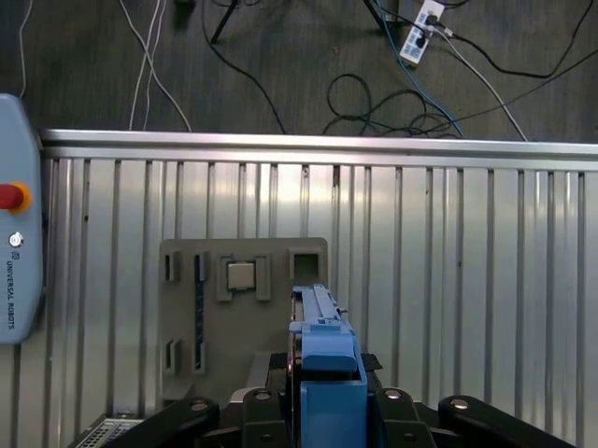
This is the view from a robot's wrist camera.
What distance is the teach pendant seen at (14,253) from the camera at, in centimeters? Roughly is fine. Around 43 centimeters.
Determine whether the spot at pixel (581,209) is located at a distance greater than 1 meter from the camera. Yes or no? No.
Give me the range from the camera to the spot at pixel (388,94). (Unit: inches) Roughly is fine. Around 52 inches.
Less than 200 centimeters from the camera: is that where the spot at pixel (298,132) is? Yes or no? Yes.
